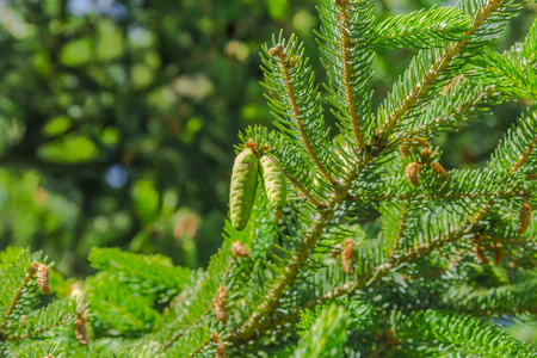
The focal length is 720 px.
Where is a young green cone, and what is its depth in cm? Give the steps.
Location: (273, 180)
Edges: (267, 154), (279, 209)
Size in pixels = sqrt((279 - 267)**2 + (209 - 154)**2) = 56 px
True size ~ 3.3 cm
Distance from the camera = focal length * true size / size in pixels = 720 * 3.3 / 56 = 42.4 cm
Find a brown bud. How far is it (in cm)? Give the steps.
Location: (221, 306)
Edges: (220, 285), (222, 322)
Size in pixels = sqrt((222 - 220)**2 + (322 - 285)**2) = 37 px
True size ~ 2.7 cm
Distance from the camera = focal length * true size / size in pixels = 720 * 2.7 / 37 = 52.5 cm
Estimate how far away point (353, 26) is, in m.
0.417
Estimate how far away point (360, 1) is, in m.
0.413
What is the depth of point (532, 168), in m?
0.481
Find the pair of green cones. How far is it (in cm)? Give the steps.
Location: (250, 183)
Edges: (239, 230), (267, 147)
Size in pixels = sqrt((267 - 239)**2 + (230 - 147)**2) = 88 px
True size ~ 5.3 cm
Distance from the camera = focal length * true size / size in pixels = 720 * 5.3 / 88 = 43.4 cm
